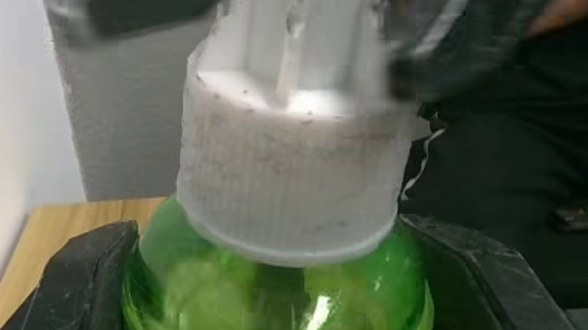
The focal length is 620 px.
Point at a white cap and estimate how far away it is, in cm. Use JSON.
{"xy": [295, 127], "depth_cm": 5.7}
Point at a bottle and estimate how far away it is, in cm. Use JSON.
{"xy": [276, 301], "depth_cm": 6.7}
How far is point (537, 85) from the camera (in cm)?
88.5
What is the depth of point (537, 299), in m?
0.065
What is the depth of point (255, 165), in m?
0.060
